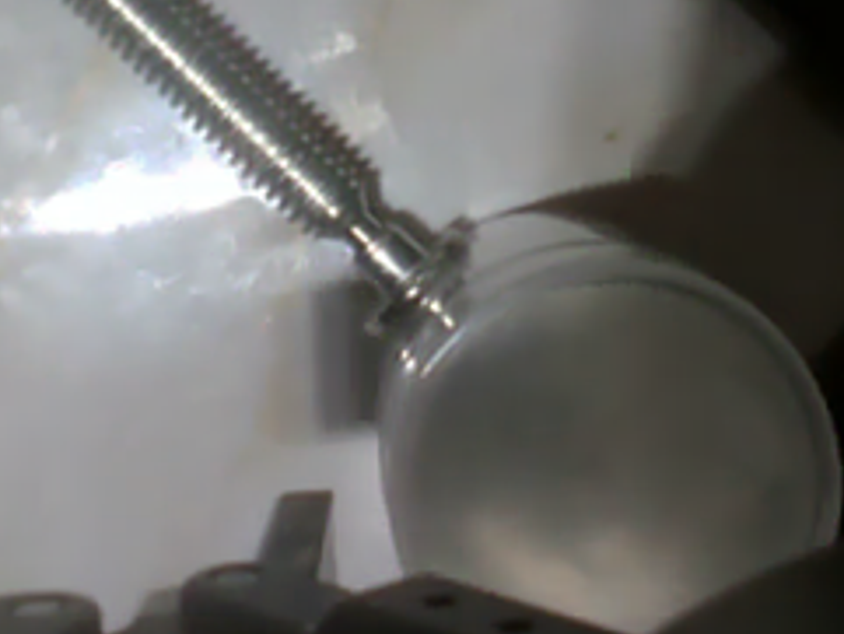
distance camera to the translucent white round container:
23.0 centimeters
